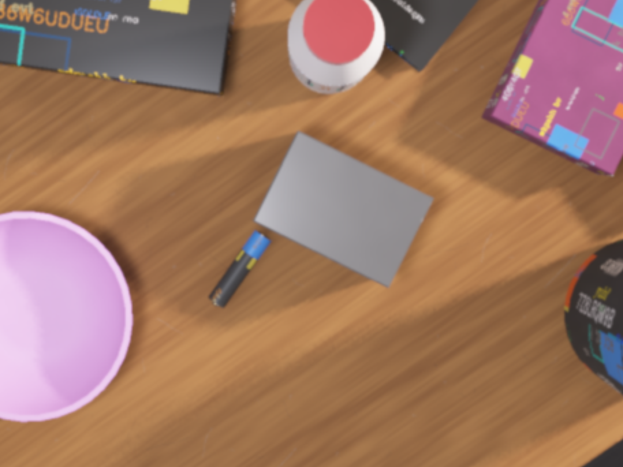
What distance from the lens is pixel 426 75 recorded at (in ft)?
1.814

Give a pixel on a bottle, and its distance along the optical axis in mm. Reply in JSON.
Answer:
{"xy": [334, 40], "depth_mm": 429}

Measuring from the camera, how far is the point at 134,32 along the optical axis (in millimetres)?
521

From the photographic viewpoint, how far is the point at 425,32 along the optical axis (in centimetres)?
54.1

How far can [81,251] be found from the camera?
1.790 feet

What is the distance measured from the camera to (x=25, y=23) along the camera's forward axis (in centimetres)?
52.0

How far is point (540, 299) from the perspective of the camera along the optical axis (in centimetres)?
56.4

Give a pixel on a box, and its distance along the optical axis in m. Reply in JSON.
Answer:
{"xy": [585, 67], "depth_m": 0.526}
